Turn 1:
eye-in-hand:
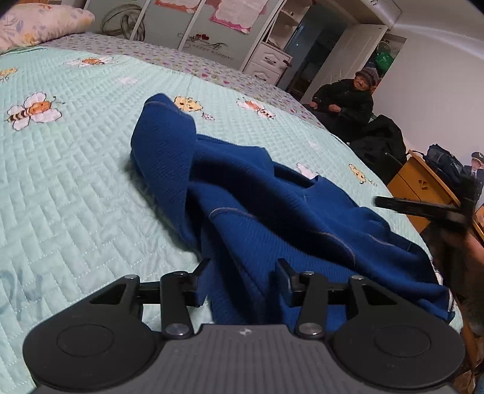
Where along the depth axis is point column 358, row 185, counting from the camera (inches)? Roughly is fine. 23
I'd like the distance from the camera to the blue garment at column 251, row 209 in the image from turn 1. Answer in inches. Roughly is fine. 8
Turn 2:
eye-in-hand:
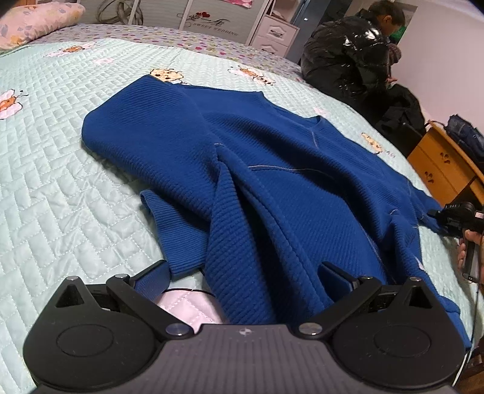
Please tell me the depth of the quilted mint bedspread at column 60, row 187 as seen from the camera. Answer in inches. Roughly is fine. 6
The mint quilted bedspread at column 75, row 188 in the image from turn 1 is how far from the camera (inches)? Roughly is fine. 7
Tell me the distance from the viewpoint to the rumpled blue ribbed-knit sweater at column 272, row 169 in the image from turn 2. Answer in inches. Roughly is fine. 10
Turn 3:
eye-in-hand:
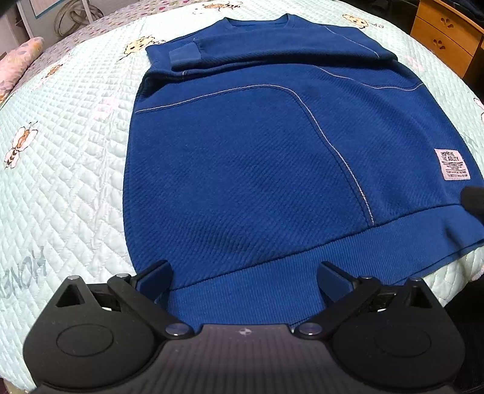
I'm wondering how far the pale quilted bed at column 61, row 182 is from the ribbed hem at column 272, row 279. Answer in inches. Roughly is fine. 10
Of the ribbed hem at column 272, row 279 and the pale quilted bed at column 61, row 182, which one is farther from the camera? pale quilted bed
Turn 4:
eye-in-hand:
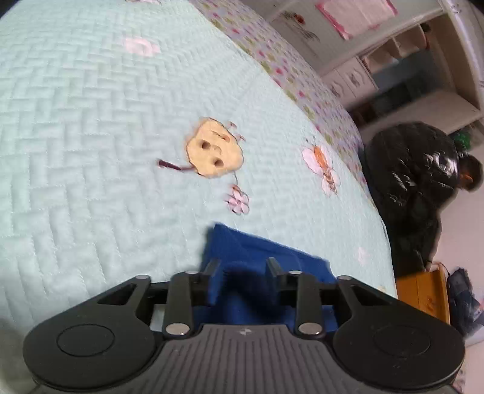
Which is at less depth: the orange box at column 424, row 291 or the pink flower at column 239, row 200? pink flower
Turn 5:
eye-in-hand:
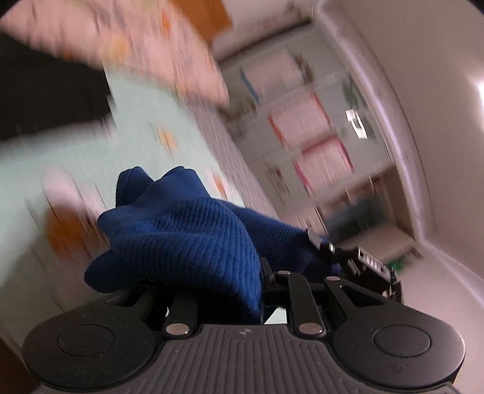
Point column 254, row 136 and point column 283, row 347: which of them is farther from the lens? point column 254, row 136
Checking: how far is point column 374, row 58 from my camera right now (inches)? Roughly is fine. 83
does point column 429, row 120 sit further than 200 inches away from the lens No
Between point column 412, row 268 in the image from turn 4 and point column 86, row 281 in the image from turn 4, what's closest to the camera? point column 86, row 281 in the image from turn 4
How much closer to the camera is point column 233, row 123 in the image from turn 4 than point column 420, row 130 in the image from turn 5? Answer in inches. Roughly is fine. 72
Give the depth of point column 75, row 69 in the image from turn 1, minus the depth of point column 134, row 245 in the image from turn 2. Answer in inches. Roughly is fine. 9
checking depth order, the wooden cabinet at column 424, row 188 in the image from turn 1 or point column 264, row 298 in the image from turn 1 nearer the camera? point column 264, row 298 in the image from turn 1
